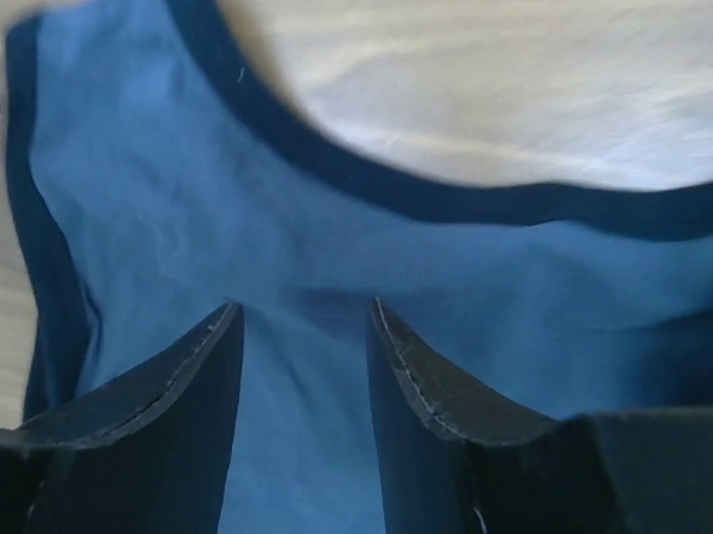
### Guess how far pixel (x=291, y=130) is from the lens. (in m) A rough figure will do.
0.19 m

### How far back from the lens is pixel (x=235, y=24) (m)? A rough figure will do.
0.19 m

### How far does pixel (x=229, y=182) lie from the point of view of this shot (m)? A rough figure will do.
0.19 m

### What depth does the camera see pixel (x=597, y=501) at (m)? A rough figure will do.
0.03 m

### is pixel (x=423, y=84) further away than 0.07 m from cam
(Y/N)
Y

